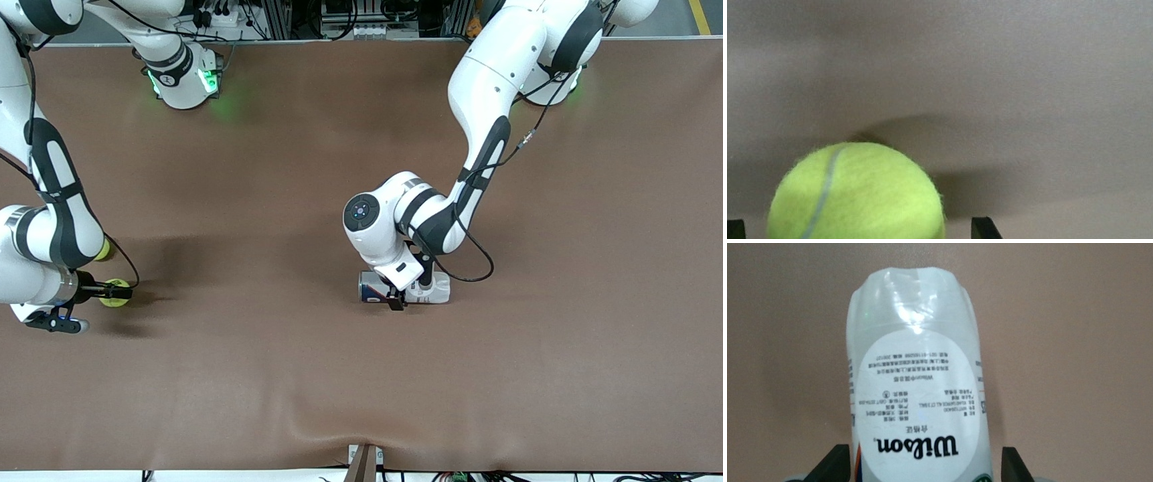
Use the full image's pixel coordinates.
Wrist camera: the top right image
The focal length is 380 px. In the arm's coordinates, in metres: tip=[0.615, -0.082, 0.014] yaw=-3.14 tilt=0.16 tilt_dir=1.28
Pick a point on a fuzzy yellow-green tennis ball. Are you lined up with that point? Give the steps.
Fuzzy yellow-green tennis ball: pixel (855, 230)
Spot straight below the gripper: (859, 227)
Error right in the image ≈ 0.002 m
Error up in the image ≈ 0.023 m
Image right, in the arm's axes = (cos(yaw), sin(yaw)) = (cos(-3.14), sin(-3.14)) = (-1.000, -0.002)
Image up, in the arm's axes = (-sin(yaw), cos(yaw)) = (0.002, -1.000)
Move = error right × image right + error up × image up = 0.002 × (-1.000, -0.002) + 0.023 × (0.002, -1.000) = (-0.002, -0.023) m
Target = tip + move = (0.615, -0.082) + (-0.002, -0.023) = (0.613, -0.105) m
Distance to move = √((-0.002)² + (-0.023)²) = 0.023 m
Lined up (within 0.02 m)? 0.023 ≥ 0.02, so no
